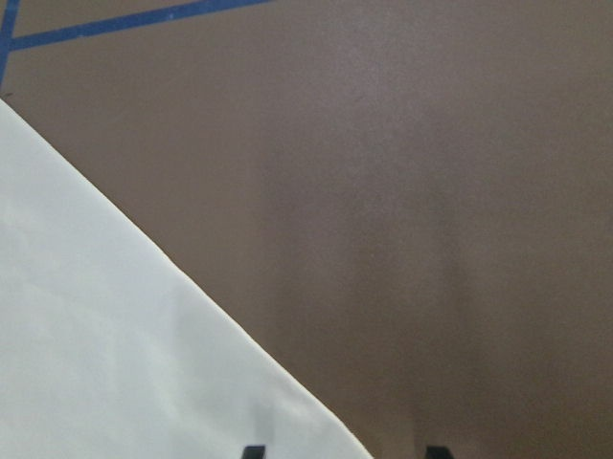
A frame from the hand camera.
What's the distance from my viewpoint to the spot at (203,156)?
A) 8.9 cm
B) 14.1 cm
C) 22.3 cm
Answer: C) 22.3 cm
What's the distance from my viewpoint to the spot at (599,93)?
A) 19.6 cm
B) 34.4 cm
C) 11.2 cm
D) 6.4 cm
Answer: A) 19.6 cm
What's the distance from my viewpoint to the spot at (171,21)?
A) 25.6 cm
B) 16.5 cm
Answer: A) 25.6 cm
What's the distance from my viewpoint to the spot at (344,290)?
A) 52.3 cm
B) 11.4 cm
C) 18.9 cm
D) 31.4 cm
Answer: C) 18.9 cm
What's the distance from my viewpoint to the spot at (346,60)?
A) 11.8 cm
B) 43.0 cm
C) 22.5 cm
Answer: C) 22.5 cm
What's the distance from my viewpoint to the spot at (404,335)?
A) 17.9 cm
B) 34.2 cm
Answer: A) 17.9 cm
